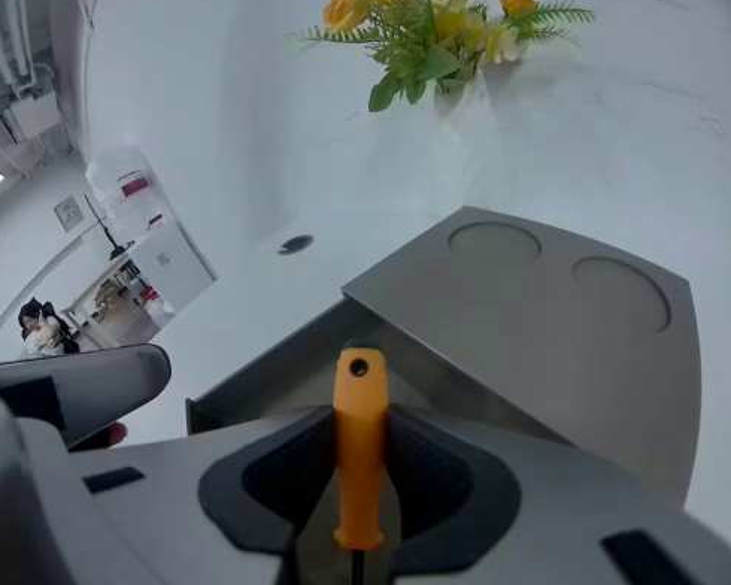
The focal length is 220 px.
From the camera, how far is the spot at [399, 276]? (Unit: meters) About 0.168m
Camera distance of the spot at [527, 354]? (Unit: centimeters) About 9.9cm
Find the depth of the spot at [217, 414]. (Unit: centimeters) About 15.1cm
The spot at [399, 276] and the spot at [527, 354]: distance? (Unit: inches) About 3.9in
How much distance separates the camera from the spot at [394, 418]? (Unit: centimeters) About 9.4cm
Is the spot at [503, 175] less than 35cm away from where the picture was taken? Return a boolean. True
